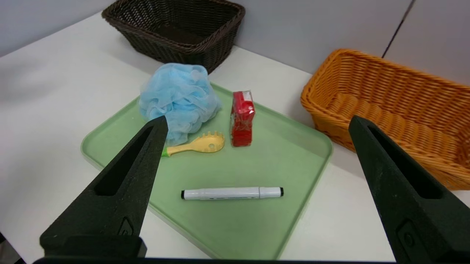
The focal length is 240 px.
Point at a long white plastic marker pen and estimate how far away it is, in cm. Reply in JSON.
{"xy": [247, 193], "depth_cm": 35.2}
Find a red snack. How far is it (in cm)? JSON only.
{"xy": [242, 116], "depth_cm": 35.5}
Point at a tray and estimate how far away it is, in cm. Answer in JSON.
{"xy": [239, 229], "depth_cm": 33.3}
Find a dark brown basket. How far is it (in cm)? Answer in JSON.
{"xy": [178, 30], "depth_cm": 64.7}
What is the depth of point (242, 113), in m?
0.352
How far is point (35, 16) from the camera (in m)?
0.630
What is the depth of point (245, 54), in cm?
60.6
